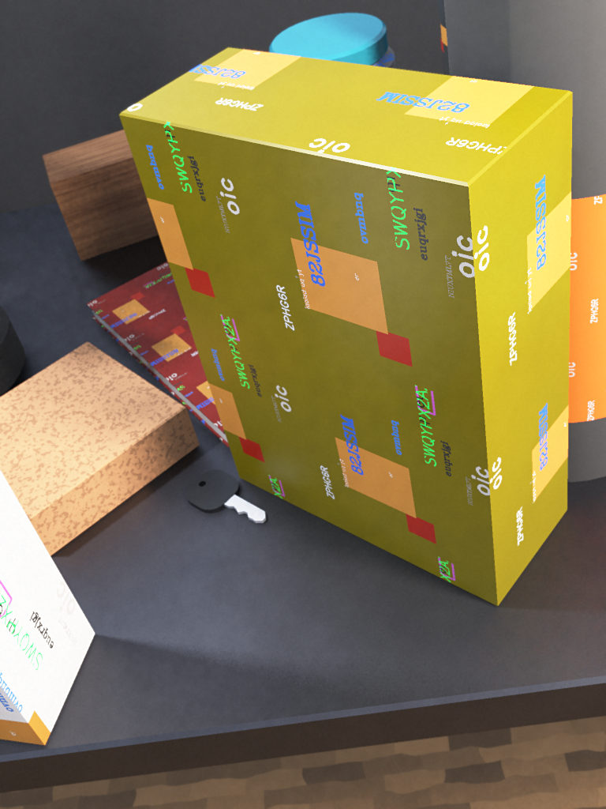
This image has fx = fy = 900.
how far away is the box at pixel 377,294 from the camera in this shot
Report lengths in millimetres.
Approximately 316 mm.
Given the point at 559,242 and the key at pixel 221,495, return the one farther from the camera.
The key at pixel 221,495.
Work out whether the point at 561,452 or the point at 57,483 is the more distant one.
The point at 57,483.
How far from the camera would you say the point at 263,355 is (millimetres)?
Approximately 389 mm.
